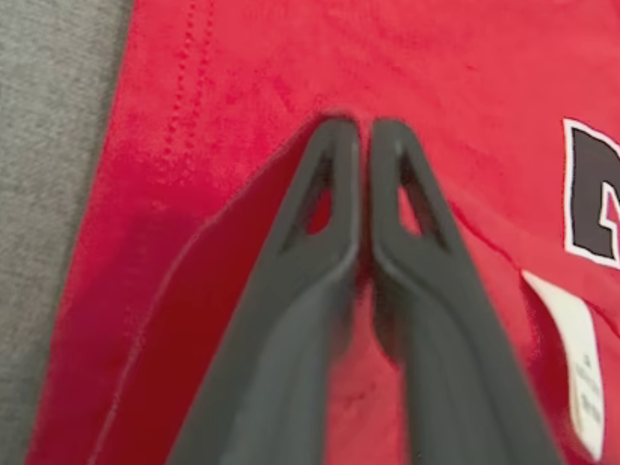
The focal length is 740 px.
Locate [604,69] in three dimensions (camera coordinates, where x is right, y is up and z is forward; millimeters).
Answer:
(100, 54, 239)

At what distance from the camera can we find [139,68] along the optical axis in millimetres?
139

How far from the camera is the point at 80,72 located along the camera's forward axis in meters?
0.135

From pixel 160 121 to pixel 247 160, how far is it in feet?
0.066

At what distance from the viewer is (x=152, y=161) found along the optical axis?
14.1cm

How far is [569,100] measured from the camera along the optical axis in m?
0.225

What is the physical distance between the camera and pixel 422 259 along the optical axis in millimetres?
80

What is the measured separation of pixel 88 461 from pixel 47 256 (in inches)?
1.36

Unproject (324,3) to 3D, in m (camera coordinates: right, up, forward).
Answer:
(0.003, 0.054, 0.169)

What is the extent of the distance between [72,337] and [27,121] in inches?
1.51

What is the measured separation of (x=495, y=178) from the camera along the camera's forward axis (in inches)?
7.81

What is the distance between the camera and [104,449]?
126 mm

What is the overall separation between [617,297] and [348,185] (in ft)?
0.511

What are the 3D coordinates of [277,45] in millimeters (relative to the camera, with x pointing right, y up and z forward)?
(-7, 41, 160)

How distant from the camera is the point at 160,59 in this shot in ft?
0.467

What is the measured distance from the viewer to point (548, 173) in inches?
8.39
